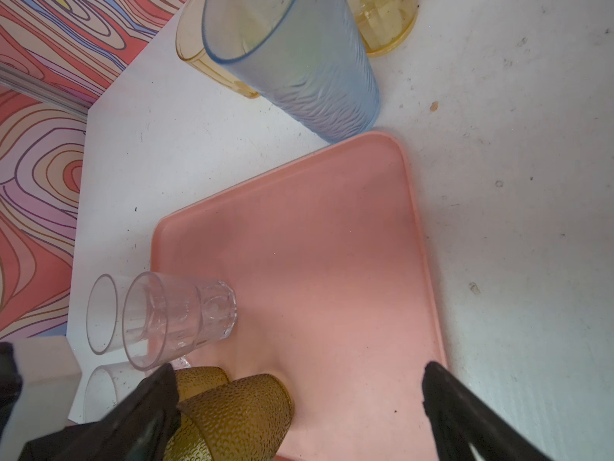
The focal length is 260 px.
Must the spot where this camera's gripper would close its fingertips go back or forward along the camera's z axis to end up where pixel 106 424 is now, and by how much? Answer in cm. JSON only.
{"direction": "back", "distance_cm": 3.4}

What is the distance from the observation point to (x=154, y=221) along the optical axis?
1.415 feet

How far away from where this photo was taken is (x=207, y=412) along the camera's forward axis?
17.7 cm

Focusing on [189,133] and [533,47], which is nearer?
[533,47]

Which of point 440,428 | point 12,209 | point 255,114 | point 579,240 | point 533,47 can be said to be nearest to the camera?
point 440,428

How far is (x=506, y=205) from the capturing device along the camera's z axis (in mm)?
184

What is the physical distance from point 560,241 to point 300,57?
0.626 ft

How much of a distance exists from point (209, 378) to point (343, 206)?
220 millimetres

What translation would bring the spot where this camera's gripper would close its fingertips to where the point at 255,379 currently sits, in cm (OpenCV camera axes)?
(-4.5, 7.7, 14.0)

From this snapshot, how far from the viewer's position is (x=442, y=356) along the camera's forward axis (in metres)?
0.187

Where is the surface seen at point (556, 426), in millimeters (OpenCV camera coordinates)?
(147, 108, 159)

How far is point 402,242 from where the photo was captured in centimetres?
21.5

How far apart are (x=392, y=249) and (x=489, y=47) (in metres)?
0.162

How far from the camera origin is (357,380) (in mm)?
219

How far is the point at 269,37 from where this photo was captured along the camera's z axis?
12.7cm

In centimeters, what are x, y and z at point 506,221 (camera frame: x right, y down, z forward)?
(13.7, -0.6, 18.3)

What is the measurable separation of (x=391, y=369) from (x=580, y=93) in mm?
218

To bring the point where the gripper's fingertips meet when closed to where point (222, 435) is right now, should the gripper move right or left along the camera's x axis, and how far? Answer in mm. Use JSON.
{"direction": "left", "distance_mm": 54}

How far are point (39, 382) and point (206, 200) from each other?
0.260 meters

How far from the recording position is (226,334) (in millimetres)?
298

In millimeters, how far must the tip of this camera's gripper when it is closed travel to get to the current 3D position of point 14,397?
122

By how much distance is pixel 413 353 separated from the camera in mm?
200

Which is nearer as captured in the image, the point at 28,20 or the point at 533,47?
the point at 533,47

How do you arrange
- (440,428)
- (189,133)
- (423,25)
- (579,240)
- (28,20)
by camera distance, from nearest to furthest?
(440,428) < (579,240) < (423,25) < (189,133) < (28,20)

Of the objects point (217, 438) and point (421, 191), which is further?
point (421, 191)

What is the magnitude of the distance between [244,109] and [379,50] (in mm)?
185

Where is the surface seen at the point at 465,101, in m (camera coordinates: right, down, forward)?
(0.124, -0.094, 0.206)
